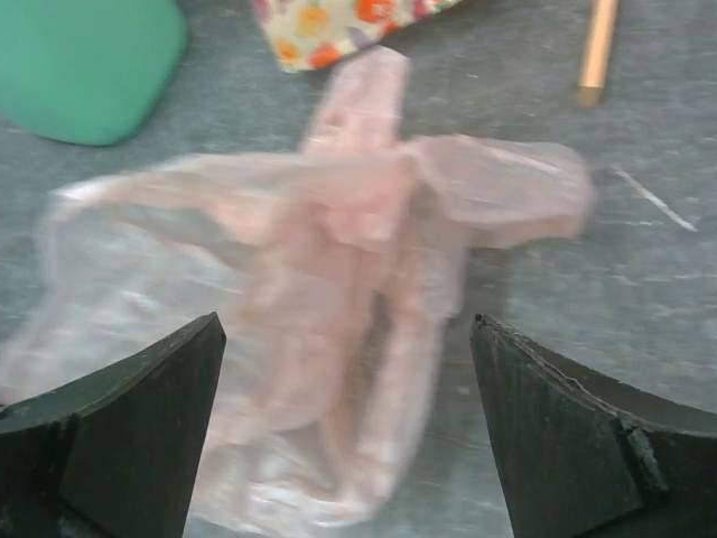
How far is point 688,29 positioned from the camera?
1.252 ft

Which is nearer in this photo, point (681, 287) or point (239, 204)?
point (239, 204)

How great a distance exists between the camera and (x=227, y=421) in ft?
0.783

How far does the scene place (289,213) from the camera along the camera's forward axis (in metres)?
0.226

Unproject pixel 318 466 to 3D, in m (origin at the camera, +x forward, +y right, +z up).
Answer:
(0.252, -0.021, -0.103)

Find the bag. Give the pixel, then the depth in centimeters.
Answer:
(326, 290), 25.0 centimeters

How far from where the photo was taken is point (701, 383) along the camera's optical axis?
29.2 cm

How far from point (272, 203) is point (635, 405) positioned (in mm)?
173

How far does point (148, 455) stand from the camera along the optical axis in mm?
94

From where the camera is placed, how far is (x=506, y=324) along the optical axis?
0.331 metres

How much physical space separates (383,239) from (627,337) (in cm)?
17.9

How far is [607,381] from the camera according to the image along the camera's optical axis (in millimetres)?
93

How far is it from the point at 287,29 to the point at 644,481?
39.0 cm

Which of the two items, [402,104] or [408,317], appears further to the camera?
[402,104]

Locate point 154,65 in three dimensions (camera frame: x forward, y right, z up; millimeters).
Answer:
(478, -204, 203)

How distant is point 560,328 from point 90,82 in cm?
44.3

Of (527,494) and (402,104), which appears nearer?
(527,494)

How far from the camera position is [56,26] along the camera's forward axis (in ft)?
1.262
